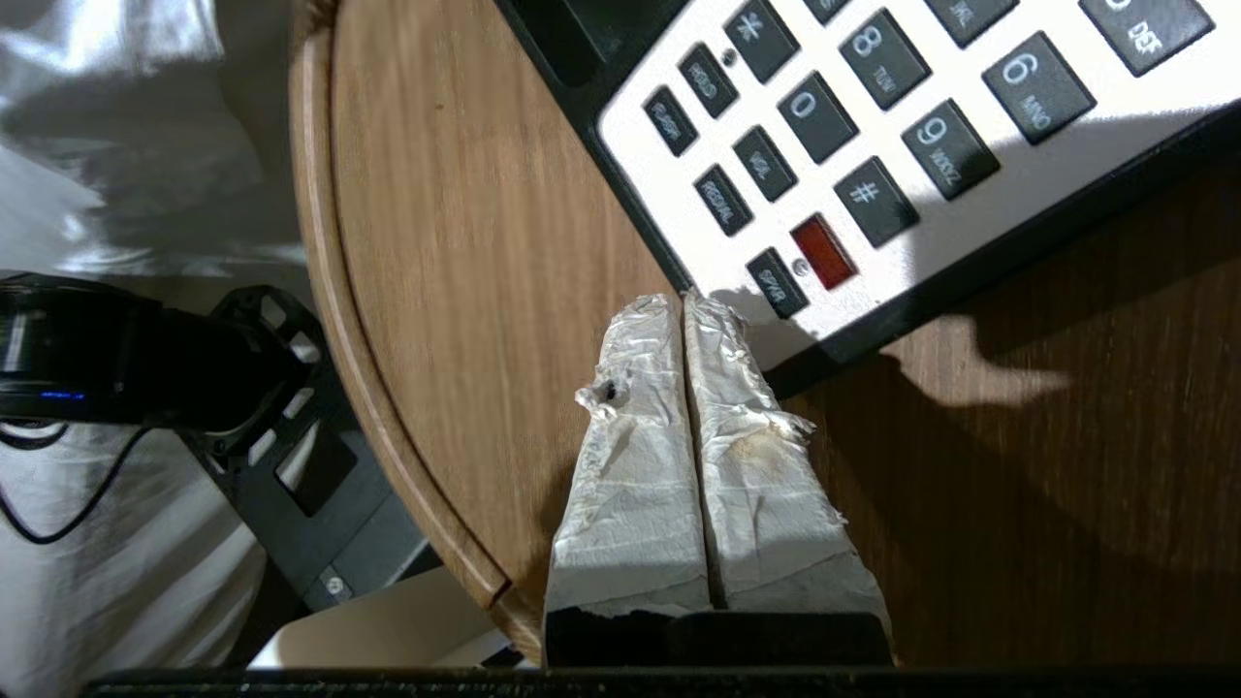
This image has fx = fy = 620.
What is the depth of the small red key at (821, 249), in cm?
12.4
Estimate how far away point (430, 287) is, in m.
0.246
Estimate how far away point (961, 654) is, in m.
0.162
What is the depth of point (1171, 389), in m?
0.129
